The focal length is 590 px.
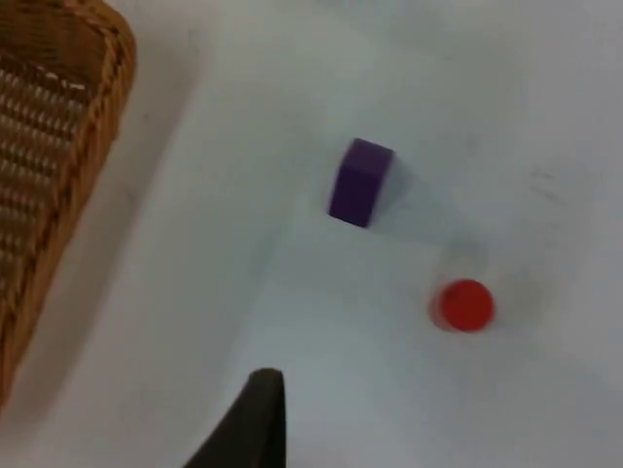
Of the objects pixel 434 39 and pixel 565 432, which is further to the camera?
pixel 434 39

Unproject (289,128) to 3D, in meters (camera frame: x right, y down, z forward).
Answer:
(-0.015, -0.086, 0.417)

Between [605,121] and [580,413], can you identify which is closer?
[580,413]

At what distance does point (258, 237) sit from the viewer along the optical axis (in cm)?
40.4

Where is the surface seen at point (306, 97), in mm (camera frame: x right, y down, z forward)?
(-3, -109, 421)

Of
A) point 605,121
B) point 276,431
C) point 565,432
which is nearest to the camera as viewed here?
point 276,431

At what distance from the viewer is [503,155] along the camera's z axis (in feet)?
1.321

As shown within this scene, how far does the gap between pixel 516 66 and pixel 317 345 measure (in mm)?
236

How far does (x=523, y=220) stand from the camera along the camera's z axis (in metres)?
0.393

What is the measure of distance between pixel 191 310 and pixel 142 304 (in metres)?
0.034

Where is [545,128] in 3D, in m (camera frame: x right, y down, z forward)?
(0.159, -0.083, 0.405)

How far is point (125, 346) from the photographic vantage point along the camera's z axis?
0.397m

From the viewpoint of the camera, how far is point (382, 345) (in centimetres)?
38.4

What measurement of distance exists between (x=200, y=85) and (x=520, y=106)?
22.4 centimetres

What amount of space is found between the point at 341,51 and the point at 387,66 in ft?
0.116

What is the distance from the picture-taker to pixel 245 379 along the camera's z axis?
15.25 inches

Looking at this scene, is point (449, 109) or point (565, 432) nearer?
point (565, 432)

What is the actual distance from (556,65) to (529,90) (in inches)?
1.03

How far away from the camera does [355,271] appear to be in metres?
0.395

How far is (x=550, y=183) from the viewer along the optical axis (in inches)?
15.62

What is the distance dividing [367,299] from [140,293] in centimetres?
15.3

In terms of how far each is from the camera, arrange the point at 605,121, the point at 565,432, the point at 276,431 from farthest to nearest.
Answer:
the point at 605,121
the point at 565,432
the point at 276,431

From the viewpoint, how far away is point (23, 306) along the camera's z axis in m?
0.304
